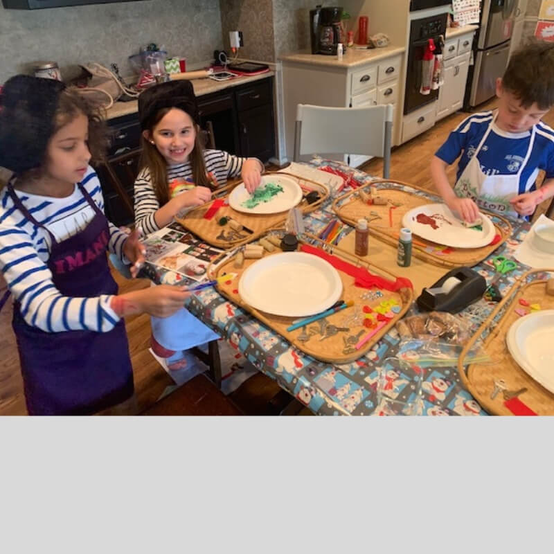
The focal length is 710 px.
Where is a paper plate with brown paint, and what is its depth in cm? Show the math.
Position in the image: (447, 227)
Endpoints: (404, 217), (494, 237)
Span in the image = sqrt((494 - 404)^2 + (237 - 217)^2) = 92 px
Physical span ≈ 22.8 cm
Depth = focal length * physical span / span in the image = 710 * 22.8 / 92 = 176.0 cm
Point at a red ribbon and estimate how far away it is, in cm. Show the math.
Position in the image: (358, 272)
Endpoints: (300, 248), (412, 287)
Span in the image = sqrt((412 - 300)^2 + (287 - 248)^2) = 119 px
Physical span ≈ 26.5 cm
Depth = focal length * physical span / span in the image = 710 * 26.5 / 119 = 158.1 cm
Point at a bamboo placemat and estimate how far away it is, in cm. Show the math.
Position in the image: (339, 318)
Endpoints: (208, 273), (395, 324)
Span in the image = sqrt((395 - 208)^2 + (324 - 273)^2) = 194 px
Physical span ≈ 40.4 cm
Depth = focal length * physical span / span in the image = 710 * 40.4 / 194 = 147.9 cm
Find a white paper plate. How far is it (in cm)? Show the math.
Position in the image: (291, 284)
Endpoints: (238, 285), (341, 284)
Span in the image = sqrt((341 - 238)^2 + (285 - 284)^2) = 103 px
Physical span ≈ 22.8 cm
Depth = focal length * physical span / span in the image = 710 * 22.8 / 103 = 157.2 cm
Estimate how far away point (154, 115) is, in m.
2.003
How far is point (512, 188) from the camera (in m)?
1.952
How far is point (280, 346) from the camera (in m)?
1.429
